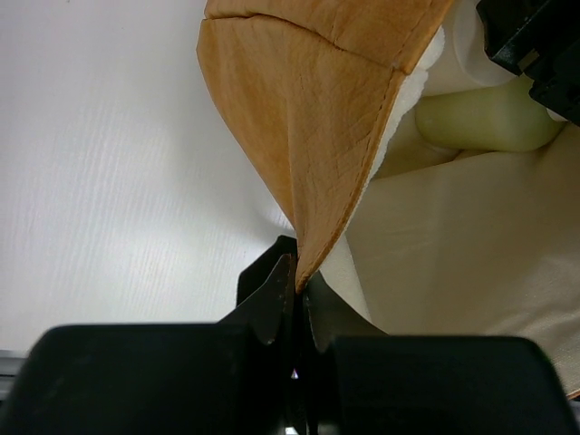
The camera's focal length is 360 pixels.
please estimate depth for the point at [135, 42]
A rough figure will do. Answer: 29 centimetres
How far would I have to move to get from the point at [135, 42] to the point at [106, 242] in a straight line? A rough figure will do. Answer: 17 centimetres
From where this photo was taken, how far away is the point at [26, 66]? A rough figure will do. Answer: 27 centimetres
Who is nearer to the camera, the point at [106, 242] or the point at [377, 146]? Answer: the point at [377, 146]
Measured from the camera, is the point at [97, 282] farther than the point at [334, 323]? Answer yes or no. Answer: yes
what depth is the point at [224, 169] at
A rough figure will do. Answer: 33 centimetres
distance the point at [26, 66] and the point at [97, 282]
A rough figure will do. Answer: 19 centimetres
